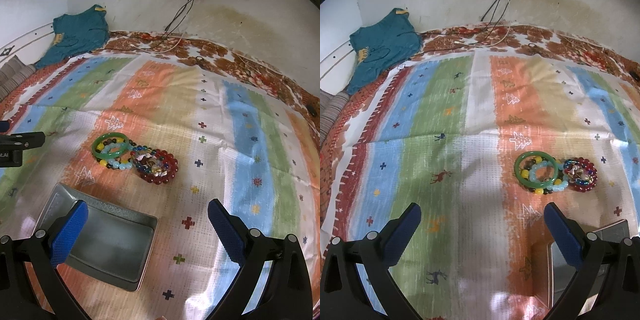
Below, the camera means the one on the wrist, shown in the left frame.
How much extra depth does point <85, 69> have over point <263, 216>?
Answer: It's 23.2 centimeters farther away.
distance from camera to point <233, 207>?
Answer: Around 24.0 centimeters.
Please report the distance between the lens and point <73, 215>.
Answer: I'd estimate 8.3 centimeters.
